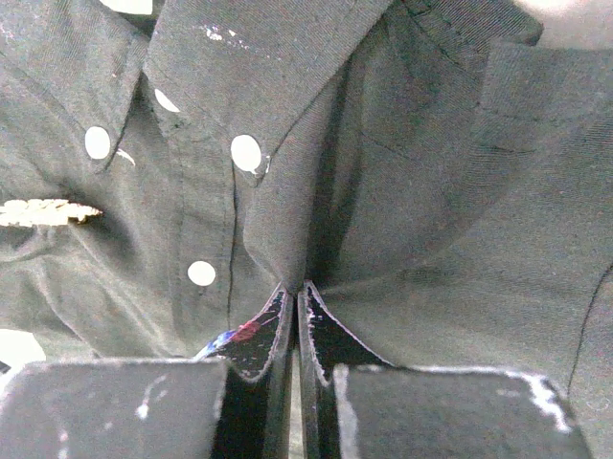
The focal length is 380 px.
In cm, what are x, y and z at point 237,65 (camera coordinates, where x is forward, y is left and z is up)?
(10.2, 1.9, 4.6)

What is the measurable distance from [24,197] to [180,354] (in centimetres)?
12.0

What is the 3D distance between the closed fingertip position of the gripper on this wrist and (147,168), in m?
0.077

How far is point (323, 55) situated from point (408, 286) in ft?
0.261

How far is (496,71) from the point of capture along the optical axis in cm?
9.1

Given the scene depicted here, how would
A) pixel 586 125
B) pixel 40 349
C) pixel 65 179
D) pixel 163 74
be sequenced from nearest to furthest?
1. pixel 586 125
2. pixel 163 74
3. pixel 65 179
4. pixel 40 349

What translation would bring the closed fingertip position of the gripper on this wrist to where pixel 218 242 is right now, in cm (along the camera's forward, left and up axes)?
(1.1, 3.4, 1.6)

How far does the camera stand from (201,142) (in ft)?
0.449

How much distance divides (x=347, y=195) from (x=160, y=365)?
0.309 ft

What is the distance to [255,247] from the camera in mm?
131

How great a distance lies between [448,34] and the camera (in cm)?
9.3

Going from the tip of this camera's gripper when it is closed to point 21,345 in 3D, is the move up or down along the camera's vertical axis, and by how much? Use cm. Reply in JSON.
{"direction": "down", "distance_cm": 9.4}

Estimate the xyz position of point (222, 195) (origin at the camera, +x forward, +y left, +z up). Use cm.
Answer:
(14.9, 3.3, 1.5)

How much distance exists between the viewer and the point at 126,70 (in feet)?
0.393

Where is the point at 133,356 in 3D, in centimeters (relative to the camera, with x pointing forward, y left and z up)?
(26.0, 12.0, -8.6)

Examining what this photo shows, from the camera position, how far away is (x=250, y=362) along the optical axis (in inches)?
2.77

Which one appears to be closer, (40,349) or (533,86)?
(533,86)

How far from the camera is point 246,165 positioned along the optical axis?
0.116m

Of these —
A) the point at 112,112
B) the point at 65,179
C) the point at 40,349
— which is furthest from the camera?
the point at 40,349

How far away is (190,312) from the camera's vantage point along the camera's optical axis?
183mm

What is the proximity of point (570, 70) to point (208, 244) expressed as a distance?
136 millimetres

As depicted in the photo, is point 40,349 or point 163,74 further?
point 40,349

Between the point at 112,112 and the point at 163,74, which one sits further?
the point at 112,112

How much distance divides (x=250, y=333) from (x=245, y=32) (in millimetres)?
76

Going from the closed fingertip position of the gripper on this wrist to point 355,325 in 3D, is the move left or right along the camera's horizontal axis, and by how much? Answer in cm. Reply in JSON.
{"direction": "right", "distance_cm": 2.3}

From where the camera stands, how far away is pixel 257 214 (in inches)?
4.91

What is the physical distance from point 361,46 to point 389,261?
6.7cm
